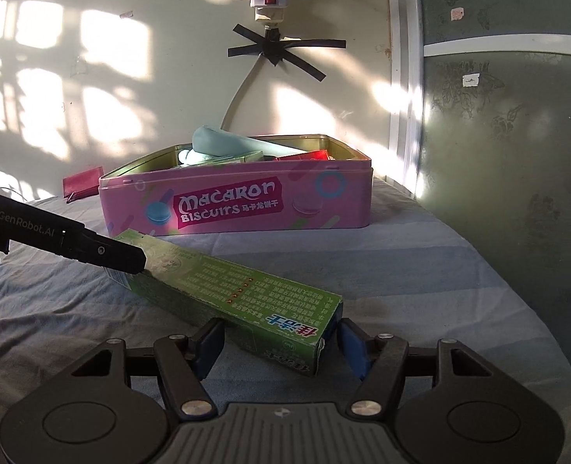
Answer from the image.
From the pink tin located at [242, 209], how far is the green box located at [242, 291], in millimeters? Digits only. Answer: 146
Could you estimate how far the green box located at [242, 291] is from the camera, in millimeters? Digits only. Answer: 133
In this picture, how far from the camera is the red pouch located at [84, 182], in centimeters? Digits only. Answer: 47.3
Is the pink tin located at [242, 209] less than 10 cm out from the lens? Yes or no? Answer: no
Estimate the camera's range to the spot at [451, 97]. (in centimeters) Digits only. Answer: 35.1
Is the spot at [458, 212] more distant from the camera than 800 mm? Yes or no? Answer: no
